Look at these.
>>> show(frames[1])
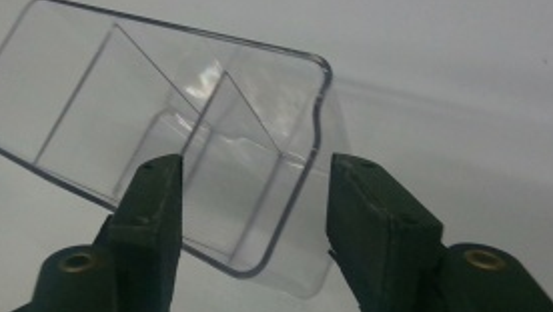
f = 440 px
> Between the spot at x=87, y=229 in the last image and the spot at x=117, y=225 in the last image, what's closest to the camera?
spot at x=117, y=225 in the last image
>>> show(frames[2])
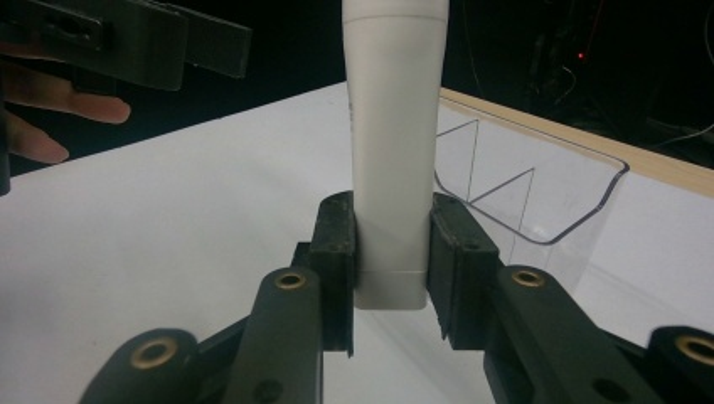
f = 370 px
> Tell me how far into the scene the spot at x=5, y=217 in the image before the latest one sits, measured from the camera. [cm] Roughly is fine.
26
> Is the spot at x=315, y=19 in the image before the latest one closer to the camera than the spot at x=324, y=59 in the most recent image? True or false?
true
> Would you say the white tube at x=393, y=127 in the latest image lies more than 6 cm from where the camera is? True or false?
true
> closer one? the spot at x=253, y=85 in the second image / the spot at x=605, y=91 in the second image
spot at x=253, y=85 in the second image
